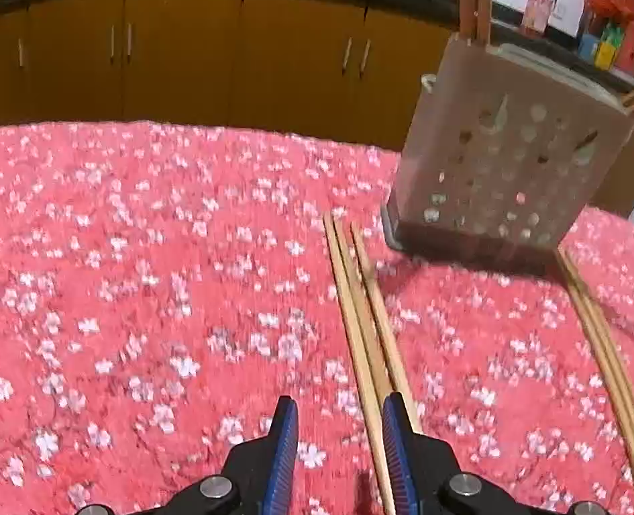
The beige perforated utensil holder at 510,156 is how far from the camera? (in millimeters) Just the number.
221

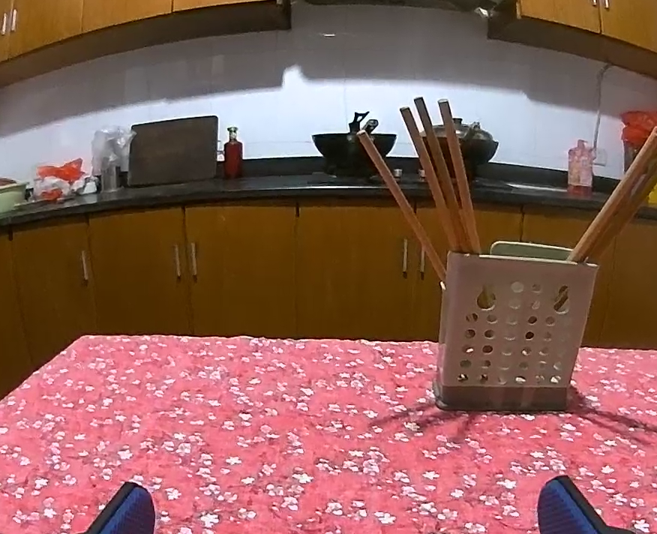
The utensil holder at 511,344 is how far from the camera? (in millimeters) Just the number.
372

